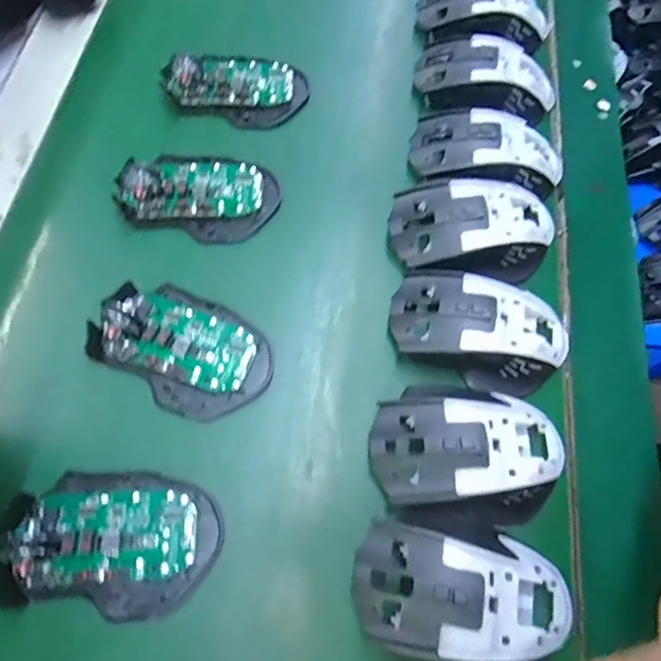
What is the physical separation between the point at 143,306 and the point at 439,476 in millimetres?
210

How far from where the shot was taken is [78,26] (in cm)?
44.0

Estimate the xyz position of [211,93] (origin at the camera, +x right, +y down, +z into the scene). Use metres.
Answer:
(-0.094, -0.188, 0.404)

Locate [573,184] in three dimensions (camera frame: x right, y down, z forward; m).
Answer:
(0.189, -0.114, 0.398)

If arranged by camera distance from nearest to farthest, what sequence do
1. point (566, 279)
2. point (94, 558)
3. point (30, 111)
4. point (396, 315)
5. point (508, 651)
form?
1. point (508, 651)
2. point (94, 558)
3. point (396, 315)
4. point (566, 279)
5. point (30, 111)

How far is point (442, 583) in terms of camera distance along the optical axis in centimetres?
25.1

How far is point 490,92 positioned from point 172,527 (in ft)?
1.260

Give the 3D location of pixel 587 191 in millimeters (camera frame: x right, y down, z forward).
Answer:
(197, -107, 392)

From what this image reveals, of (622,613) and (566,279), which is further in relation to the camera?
(566,279)

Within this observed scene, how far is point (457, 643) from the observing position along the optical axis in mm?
242

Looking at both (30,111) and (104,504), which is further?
(30,111)

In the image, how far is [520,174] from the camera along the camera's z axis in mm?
367

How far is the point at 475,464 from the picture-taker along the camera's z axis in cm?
27.6

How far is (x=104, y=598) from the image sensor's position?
26.8 centimetres

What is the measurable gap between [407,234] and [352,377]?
0.347 ft

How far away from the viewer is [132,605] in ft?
0.880

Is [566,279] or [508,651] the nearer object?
[508,651]

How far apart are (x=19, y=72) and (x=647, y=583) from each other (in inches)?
22.30

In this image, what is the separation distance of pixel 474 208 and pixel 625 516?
0.208 metres

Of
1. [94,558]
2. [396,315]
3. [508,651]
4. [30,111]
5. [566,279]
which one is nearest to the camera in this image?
[508,651]

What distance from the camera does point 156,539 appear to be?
0.913 feet

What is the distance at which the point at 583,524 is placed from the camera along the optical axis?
0.990ft

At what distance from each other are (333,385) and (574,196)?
0.786 ft
